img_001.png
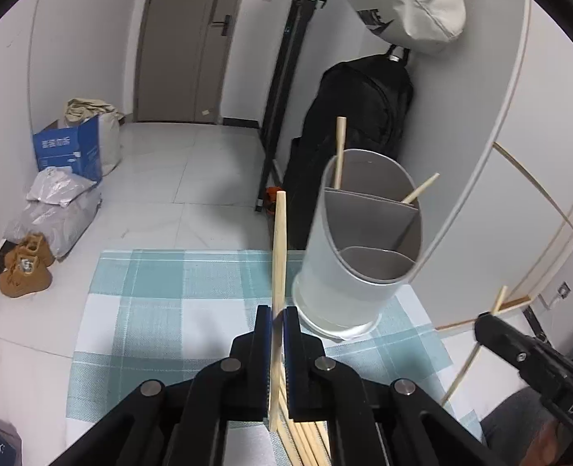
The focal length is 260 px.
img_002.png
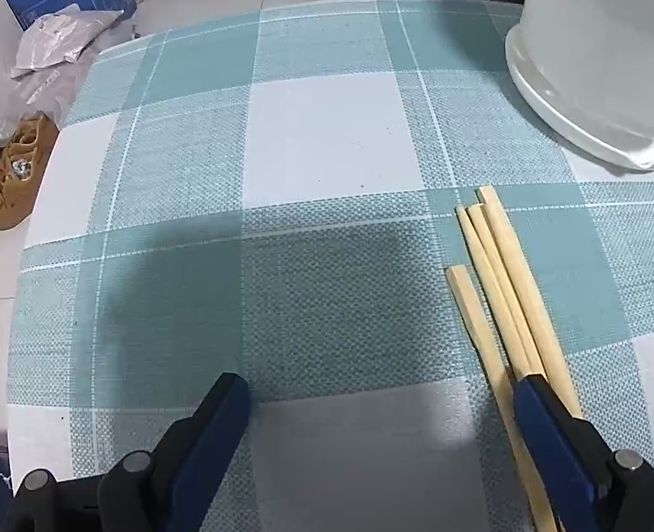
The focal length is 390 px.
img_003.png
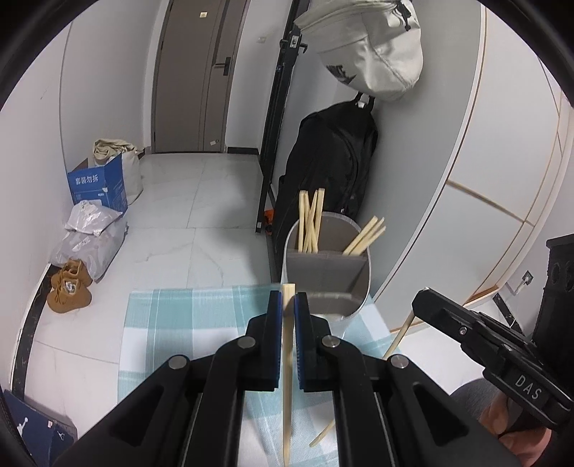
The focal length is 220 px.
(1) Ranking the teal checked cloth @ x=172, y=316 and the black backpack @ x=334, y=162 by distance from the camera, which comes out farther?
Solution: the black backpack
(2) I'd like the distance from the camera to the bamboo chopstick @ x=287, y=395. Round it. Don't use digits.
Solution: eleven centimetres
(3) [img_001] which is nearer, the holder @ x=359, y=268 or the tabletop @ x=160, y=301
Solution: the holder
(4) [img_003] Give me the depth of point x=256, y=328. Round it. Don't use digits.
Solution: nine centimetres
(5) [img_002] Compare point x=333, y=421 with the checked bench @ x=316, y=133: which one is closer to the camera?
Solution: point x=333, y=421
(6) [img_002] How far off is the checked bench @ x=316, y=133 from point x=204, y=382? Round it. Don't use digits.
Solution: eleven centimetres
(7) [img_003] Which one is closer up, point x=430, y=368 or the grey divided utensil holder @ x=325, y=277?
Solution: the grey divided utensil holder @ x=325, y=277
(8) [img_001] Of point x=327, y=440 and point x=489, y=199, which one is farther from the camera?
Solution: point x=489, y=199
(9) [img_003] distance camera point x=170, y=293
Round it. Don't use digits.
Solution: thirty-three centimetres
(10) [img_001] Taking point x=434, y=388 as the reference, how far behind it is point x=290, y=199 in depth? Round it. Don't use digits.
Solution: thirty-nine centimetres
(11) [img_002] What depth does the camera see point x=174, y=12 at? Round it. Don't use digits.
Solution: ninety-four centimetres
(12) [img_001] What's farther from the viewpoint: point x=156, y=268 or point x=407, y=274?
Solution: point x=156, y=268
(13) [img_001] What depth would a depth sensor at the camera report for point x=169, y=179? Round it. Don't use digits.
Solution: one hundred twenty-four centimetres
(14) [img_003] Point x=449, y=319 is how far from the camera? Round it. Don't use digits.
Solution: ten centimetres
